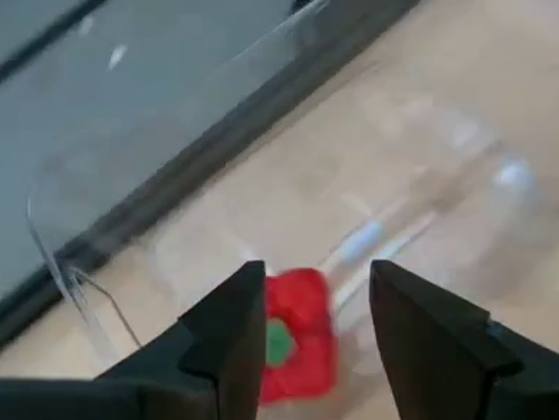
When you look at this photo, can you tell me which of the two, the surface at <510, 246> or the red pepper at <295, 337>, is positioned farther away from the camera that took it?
surface at <510, 246>
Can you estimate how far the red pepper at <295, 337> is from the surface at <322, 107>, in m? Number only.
0.180
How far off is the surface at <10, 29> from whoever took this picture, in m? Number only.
1.565
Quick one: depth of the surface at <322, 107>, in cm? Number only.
33.6
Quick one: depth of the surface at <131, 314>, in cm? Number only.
30.4
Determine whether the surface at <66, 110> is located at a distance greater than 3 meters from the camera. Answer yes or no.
no
